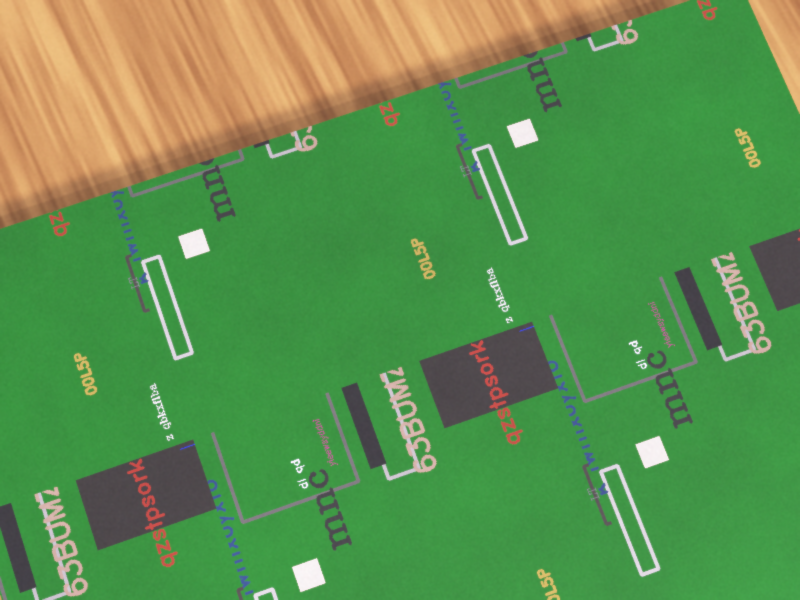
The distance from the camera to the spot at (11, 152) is 50.3 centimeters.
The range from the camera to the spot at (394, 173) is 48.7 centimeters.
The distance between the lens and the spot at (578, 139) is 49.1 centimeters.
